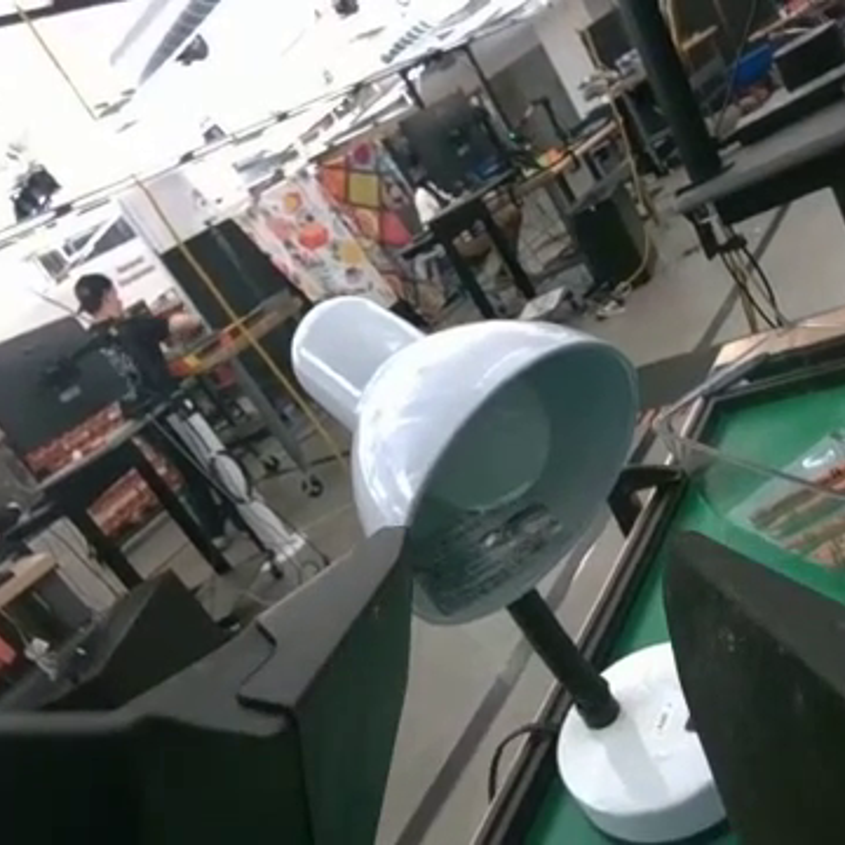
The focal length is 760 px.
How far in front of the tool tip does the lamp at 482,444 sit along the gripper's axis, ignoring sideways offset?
Still 7.0 inches.
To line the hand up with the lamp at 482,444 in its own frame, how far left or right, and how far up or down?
It's 0.3 inches to the left and 2.0 inches down.
